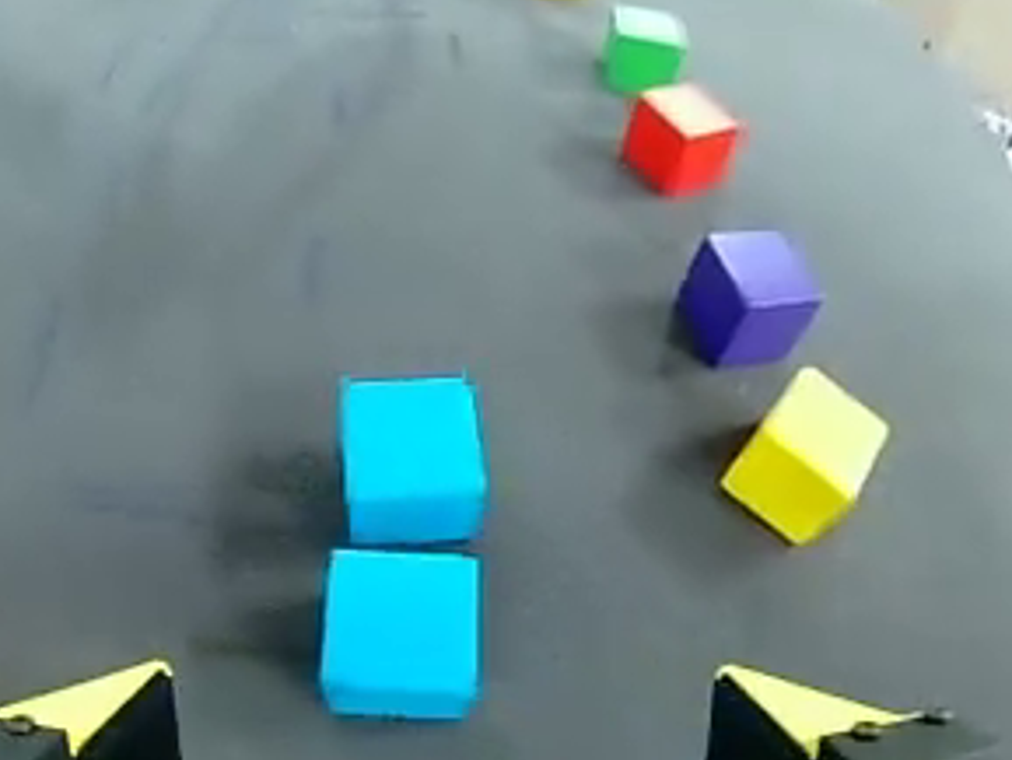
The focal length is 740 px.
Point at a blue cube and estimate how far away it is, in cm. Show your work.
Pixel: (400, 611)
Edges: (325, 632), (479, 638)
Span in pixels = √((479 - 325)² + (638 - 632)²) = 154 px
Physical span ≈ 3.1 cm
Depth = focal length · physical span / span in pixels = 740 · 3.1 / 154 = 14.9 cm
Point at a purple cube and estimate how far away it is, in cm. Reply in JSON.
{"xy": [744, 295], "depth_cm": 20.1}
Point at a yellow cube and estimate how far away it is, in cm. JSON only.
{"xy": [800, 471], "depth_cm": 17.4}
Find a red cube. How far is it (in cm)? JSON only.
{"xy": [681, 138], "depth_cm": 24.7}
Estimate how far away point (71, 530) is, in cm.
17.9
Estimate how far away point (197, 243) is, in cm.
23.9
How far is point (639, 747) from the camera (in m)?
0.16
